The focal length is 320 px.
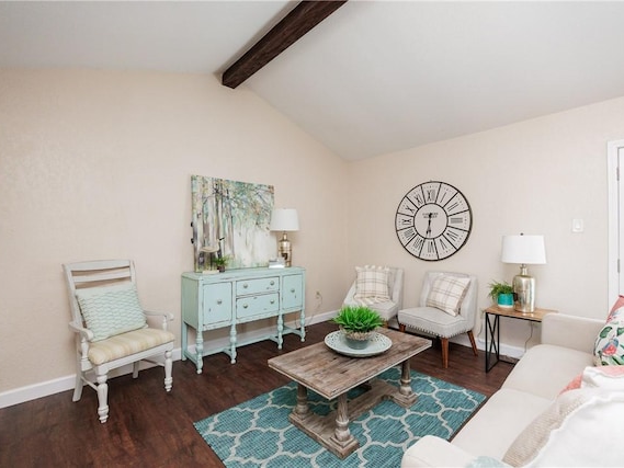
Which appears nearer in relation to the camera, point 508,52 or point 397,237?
point 508,52

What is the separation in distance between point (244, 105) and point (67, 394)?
3.13m

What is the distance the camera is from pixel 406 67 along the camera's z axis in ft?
8.83

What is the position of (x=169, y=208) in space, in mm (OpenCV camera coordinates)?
(-1362, -241, 3081)

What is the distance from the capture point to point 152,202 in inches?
118

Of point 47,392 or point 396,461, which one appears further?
point 47,392

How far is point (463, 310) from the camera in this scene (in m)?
3.10

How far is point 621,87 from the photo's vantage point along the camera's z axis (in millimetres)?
2347

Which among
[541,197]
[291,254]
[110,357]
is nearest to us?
[110,357]

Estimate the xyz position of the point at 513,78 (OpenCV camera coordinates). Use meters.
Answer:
(1.64, -1.26, 2.51)

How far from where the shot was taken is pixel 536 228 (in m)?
2.87

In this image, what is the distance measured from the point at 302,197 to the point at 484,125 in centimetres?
223

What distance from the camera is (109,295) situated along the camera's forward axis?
2.48 meters

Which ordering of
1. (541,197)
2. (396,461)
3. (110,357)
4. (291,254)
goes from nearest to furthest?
1. (396,461)
2. (110,357)
3. (541,197)
4. (291,254)

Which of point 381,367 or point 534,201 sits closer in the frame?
point 381,367

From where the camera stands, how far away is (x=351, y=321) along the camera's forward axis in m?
2.06

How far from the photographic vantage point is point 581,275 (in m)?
2.63

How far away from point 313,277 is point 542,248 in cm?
262

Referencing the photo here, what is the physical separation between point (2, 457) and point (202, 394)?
108 cm

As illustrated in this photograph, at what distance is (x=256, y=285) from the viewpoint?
3.22 meters

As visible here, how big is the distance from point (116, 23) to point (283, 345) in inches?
122

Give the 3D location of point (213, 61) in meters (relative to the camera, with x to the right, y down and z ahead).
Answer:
(-0.93, -1.63, 3.03)

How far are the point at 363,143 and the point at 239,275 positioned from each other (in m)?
2.32
